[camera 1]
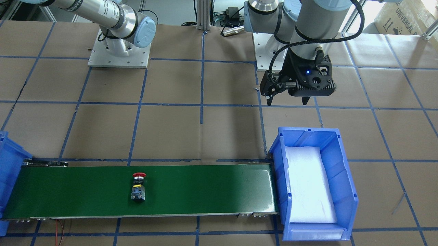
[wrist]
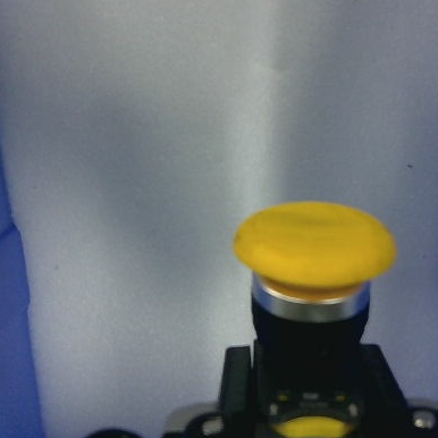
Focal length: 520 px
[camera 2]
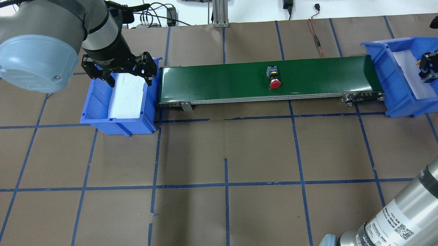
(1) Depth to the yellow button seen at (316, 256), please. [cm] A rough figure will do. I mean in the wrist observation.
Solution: ~13 cm.
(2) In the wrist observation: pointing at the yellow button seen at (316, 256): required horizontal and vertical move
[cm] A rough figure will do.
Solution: Right 0 cm and up 5 cm.
